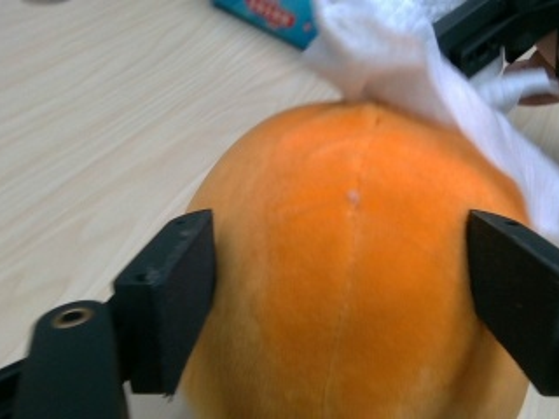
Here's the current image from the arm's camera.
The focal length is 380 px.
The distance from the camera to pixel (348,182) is 8.8 cm.
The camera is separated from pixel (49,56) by 31.2 cm.
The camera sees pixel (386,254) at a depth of 8.3 cm.
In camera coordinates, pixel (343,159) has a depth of 9.2 cm.
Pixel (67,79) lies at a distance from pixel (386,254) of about 29.7 cm.
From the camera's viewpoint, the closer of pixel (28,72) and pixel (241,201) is pixel (241,201).
